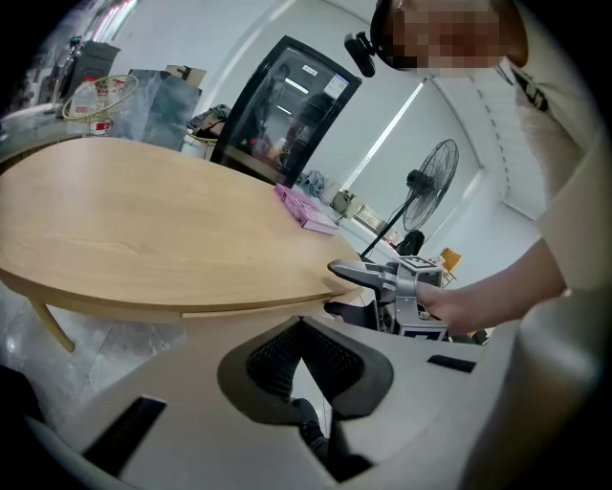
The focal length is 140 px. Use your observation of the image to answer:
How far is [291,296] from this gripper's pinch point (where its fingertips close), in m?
0.083

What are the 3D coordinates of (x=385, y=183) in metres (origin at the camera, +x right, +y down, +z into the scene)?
(0.999, -0.759, 1.542)

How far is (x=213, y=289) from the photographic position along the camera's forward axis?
13.2cm

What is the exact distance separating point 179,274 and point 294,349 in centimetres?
13.1

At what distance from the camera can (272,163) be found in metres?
0.593

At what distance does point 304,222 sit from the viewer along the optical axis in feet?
1.279

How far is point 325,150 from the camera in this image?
1365 millimetres

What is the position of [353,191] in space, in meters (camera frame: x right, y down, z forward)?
(0.589, -0.639, 1.610)

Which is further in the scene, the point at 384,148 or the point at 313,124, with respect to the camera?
the point at 384,148

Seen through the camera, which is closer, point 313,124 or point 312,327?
point 312,327

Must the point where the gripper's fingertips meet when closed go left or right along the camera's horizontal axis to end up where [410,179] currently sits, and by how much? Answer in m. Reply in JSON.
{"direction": "right", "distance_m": 0.871}

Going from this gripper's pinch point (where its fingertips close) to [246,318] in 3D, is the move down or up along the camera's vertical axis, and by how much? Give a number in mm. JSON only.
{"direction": "down", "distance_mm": 33}

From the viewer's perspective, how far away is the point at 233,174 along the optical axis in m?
0.428

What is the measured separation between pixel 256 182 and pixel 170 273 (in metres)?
0.459

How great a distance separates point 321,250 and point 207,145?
3.420ft

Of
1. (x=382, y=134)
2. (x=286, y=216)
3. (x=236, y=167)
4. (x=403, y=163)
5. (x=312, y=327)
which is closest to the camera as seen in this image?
(x=312, y=327)

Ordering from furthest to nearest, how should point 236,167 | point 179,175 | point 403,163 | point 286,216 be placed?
point 403,163 > point 236,167 > point 286,216 > point 179,175

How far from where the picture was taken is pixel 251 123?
1.592ft

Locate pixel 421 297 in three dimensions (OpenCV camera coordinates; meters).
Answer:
(0.155, 0.069, 0.154)

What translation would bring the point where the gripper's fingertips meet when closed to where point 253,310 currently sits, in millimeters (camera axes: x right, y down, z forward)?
(-68, 25, 49)

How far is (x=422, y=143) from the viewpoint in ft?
4.097

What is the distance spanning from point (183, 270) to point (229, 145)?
0.630 meters

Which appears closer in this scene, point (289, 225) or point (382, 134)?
point (289, 225)

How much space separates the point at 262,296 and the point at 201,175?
0.344m

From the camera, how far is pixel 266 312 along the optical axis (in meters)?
0.175

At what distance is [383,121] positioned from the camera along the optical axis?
1.168 meters

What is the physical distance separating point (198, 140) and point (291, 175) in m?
0.748
